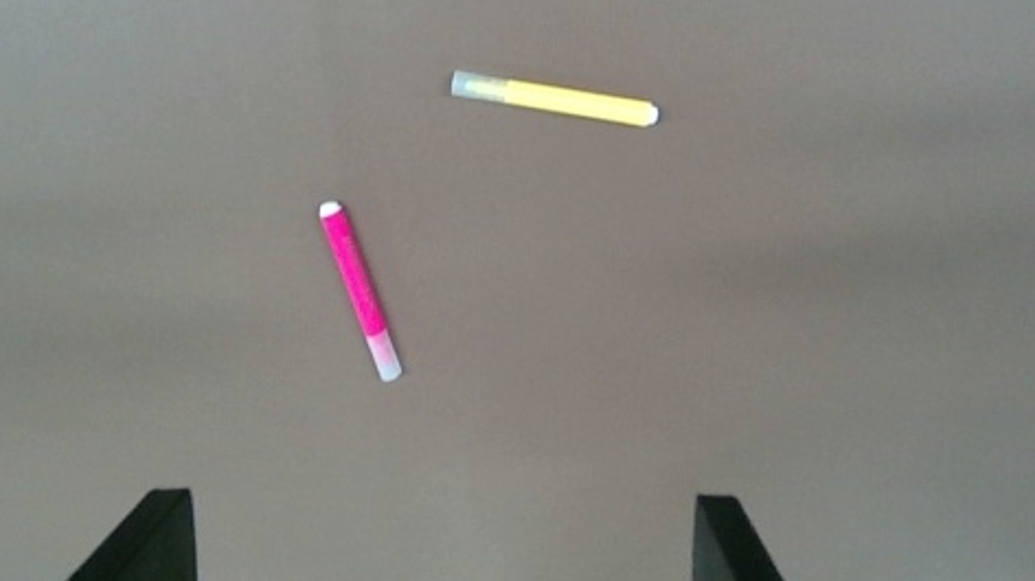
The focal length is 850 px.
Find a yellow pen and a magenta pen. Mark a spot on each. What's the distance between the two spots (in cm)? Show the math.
Yellow pen: at (555, 99), depth: about 54.0 cm
Magenta pen: at (358, 290), depth: about 58.2 cm
Offset across the image: about 18.3 cm
Depth offset = 58.2 - 54.0 = 4.2 cm
Distance = sqrt(offset across the image^2 + depth offset^2) = sqrt(18.3^2 + 4.2^2) = 18.8 cm
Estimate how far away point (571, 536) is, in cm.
63.4
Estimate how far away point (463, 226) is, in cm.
57.0
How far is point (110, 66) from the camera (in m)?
0.551
